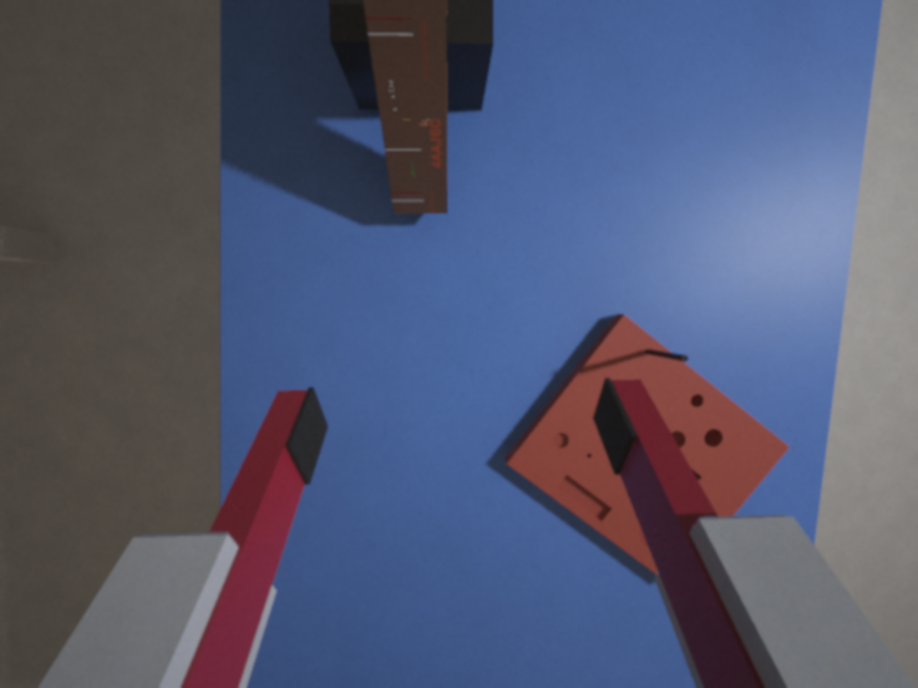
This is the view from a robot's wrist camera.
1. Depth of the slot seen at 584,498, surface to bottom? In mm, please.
About 6 millimeters.
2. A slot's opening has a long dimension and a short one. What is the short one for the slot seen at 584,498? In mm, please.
About 16 millimeters.
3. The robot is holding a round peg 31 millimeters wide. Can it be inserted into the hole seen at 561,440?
No.
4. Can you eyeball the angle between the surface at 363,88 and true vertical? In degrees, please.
About 0°.
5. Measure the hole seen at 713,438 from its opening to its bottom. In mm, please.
About 12 millimeters.
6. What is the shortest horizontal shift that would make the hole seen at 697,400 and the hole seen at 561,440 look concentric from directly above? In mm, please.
About 127 millimeters.
